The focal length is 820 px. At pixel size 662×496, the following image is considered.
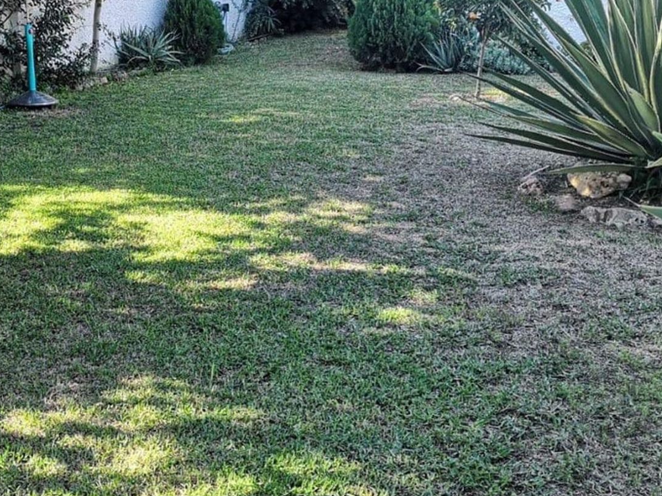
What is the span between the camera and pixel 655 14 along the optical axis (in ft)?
17.2

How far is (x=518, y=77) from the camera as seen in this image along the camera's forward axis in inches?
432

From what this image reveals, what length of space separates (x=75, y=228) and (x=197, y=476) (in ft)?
8.64

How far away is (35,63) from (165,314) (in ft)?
19.8

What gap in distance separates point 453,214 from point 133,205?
2.12m

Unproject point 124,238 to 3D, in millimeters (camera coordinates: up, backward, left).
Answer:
(54, -4793, 1228)

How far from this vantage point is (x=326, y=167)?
6.55m

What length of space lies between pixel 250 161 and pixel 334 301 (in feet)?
9.07

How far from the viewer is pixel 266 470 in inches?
108

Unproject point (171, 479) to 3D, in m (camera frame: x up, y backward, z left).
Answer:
(-0.74, -2.66, 0.51)

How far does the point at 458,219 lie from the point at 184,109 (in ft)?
13.4

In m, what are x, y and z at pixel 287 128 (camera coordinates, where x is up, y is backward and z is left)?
(1.14, -7.81, 0.42)

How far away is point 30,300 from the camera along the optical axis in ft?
12.8

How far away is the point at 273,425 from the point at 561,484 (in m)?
0.97

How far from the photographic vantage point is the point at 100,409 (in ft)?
10.0

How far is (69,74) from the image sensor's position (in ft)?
31.2

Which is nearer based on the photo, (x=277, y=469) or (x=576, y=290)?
(x=277, y=469)

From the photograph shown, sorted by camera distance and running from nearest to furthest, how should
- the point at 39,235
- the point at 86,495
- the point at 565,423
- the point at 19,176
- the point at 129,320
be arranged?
the point at 86,495 < the point at 565,423 < the point at 129,320 < the point at 39,235 < the point at 19,176

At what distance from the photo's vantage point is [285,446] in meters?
2.89

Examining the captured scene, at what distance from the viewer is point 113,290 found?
4103 mm

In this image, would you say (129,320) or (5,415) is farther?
(129,320)

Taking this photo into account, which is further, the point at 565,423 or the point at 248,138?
the point at 248,138

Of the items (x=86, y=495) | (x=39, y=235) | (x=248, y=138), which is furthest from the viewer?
(x=248, y=138)
